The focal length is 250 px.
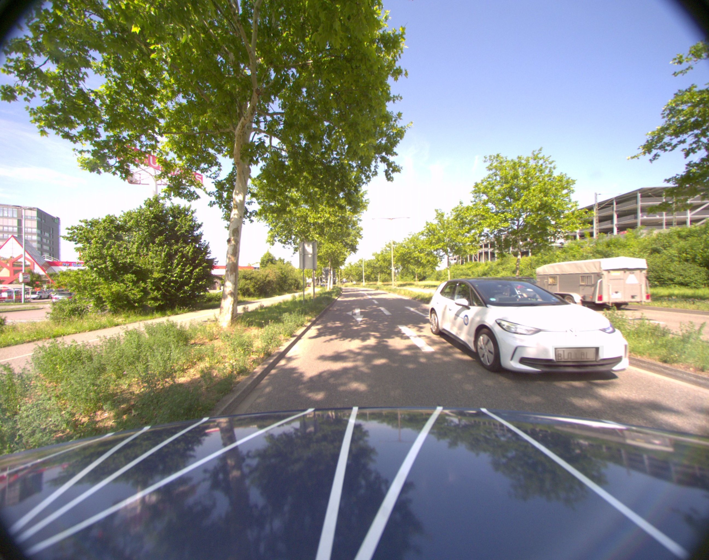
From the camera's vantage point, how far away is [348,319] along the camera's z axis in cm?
1104

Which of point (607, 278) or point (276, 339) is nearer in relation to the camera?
point (276, 339)

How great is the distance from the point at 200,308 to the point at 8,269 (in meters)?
94.3

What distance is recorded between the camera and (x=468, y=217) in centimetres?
2184

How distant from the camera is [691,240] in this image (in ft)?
68.2

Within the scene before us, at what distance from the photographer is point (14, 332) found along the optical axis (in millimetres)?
7799

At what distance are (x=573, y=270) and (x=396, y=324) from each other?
9.10 m

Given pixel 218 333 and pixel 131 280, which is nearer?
pixel 218 333

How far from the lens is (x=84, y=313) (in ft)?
33.4

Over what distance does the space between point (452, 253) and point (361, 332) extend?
31641 millimetres

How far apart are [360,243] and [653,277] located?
31.1 m

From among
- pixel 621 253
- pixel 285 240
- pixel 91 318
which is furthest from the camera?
pixel 621 253

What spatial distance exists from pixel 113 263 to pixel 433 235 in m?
34.5

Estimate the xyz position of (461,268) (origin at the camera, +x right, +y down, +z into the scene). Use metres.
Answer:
(29.44, -4.09, 69.51)

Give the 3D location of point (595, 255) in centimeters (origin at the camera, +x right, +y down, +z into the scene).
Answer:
(2988, -343, 3108)

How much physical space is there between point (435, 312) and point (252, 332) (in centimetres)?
545

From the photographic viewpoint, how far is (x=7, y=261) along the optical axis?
2397 inches

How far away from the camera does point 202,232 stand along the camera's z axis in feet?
52.0

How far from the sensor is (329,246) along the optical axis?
32.7m

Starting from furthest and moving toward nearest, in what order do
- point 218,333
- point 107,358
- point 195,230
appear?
point 195,230, point 218,333, point 107,358

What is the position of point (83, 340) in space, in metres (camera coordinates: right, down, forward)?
(-8.74, 1.84, 7.99)

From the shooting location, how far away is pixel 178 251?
13924 millimetres

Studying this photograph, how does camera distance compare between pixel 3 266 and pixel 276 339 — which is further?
pixel 3 266
